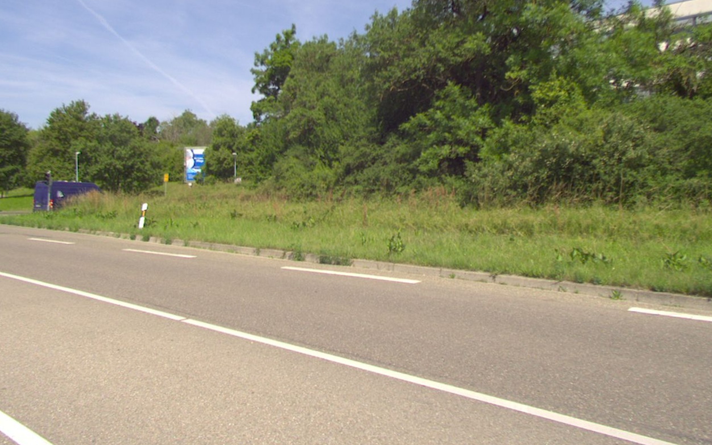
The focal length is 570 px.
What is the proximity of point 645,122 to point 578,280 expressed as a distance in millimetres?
9162

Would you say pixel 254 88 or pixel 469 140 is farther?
pixel 254 88

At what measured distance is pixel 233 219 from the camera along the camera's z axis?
63.3ft

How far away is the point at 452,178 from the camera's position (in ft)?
69.7

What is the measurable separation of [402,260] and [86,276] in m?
5.72

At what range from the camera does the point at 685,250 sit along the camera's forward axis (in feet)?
31.5

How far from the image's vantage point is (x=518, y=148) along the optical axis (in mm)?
19966

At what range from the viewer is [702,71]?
18431 mm

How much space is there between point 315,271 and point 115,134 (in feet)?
209

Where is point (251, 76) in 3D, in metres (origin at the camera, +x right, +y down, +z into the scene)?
(-7.96, -10.78, 42.15)

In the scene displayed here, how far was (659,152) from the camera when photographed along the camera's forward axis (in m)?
15.4

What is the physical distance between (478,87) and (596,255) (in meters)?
18.4

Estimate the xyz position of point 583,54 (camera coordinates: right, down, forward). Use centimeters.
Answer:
(726, -522, 1838)

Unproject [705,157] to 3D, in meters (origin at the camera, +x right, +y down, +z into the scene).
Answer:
(8.77, -1.62, 14.81)

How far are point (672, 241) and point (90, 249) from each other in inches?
544

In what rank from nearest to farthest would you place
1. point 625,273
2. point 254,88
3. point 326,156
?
point 625,273 → point 326,156 → point 254,88

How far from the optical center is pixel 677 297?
7.27m

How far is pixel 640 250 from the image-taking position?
10.2 meters

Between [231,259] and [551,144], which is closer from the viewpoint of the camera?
[231,259]

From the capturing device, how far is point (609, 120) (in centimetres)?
1573

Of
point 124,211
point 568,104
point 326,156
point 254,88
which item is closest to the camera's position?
point 568,104

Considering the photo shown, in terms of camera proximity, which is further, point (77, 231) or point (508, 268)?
point (77, 231)

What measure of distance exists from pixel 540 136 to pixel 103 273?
1257 cm
